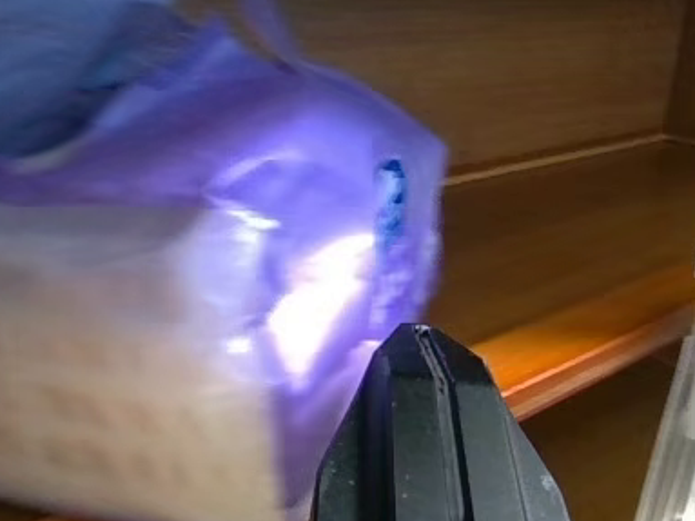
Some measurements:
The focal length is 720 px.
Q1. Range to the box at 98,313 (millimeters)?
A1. 105

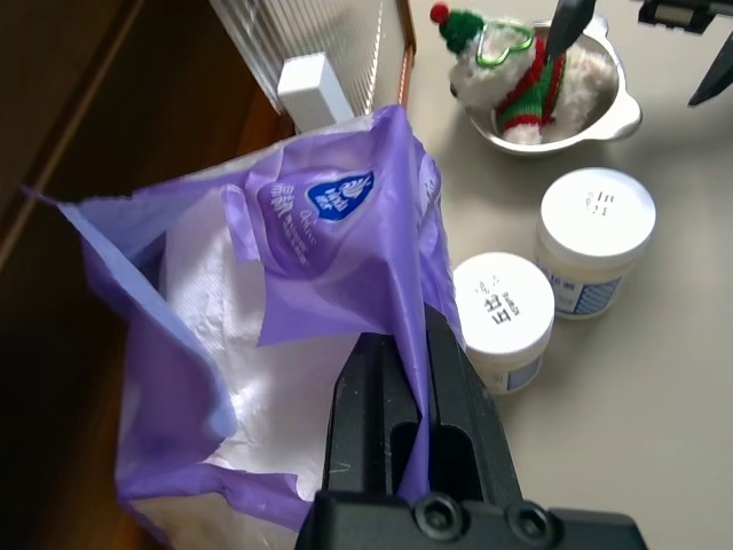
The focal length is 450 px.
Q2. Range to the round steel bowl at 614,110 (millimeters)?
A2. 314

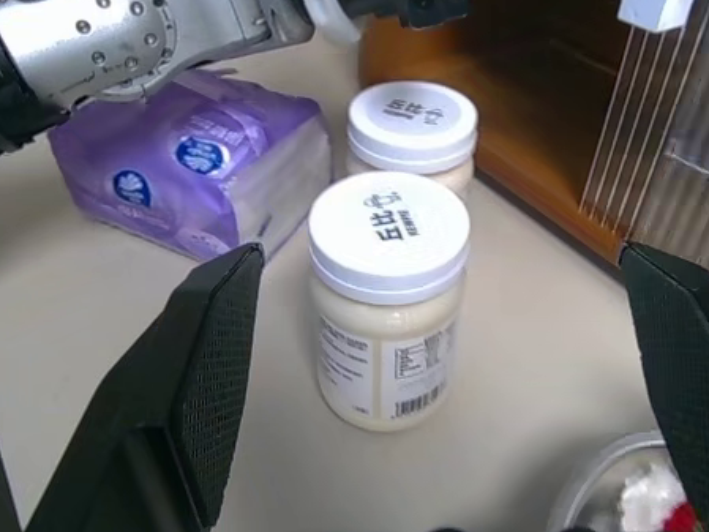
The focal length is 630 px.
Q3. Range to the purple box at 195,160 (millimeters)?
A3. 303

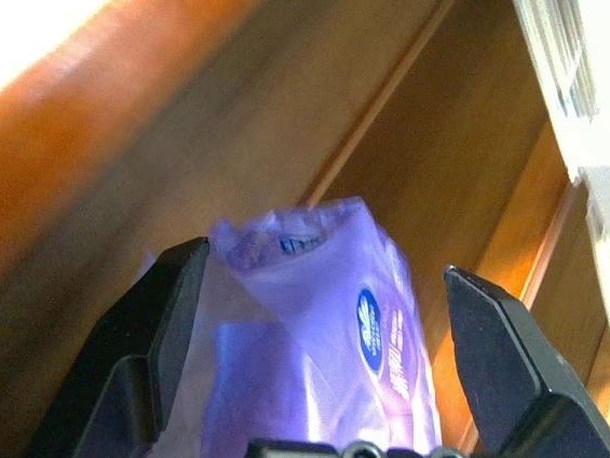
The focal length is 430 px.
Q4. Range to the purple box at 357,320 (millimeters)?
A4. 120

